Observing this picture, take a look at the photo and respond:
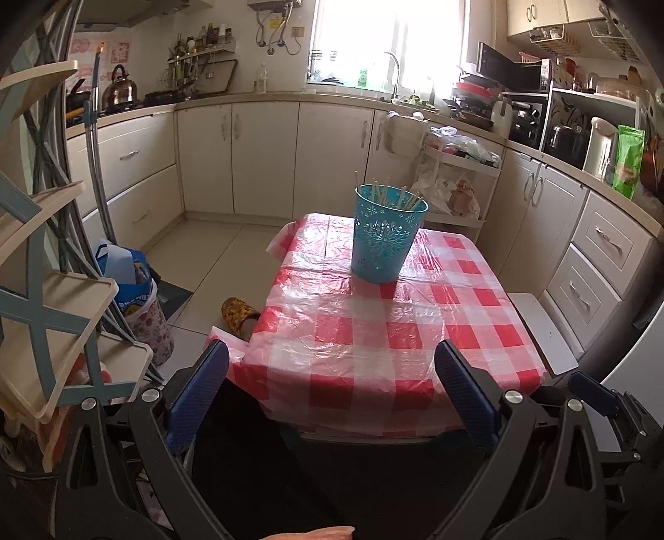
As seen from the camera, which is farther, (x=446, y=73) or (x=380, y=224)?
(x=446, y=73)

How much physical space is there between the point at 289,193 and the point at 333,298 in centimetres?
106.8

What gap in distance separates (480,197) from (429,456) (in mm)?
1204

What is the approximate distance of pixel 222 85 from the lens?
130.3cm

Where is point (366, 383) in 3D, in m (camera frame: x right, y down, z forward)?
(0.046, 0.146, 0.305)

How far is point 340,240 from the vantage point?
0.60 meters

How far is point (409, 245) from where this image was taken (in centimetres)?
45.2

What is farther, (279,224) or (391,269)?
(279,224)

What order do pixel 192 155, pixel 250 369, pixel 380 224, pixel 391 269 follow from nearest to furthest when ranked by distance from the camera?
pixel 250 369 → pixel 380 224 → pixel 391 269 → pixel 192 155

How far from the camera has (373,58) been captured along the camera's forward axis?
130.5 cm

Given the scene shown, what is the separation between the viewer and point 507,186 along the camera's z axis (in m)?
1.05

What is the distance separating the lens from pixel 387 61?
1303 millimetres

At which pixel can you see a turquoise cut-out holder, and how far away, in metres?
[388,237], 0.424 metres

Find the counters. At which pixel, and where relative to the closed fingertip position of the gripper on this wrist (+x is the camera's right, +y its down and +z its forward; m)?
[137, 112], offset (-0.914, -0.780, 0.641)

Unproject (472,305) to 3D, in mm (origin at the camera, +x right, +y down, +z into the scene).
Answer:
(287, 72, 458)

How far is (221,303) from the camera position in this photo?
976 millimetres

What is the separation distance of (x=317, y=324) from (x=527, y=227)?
3.583 feet

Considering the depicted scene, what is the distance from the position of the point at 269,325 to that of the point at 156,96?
1.71 meters

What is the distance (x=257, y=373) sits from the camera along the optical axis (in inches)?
11.87
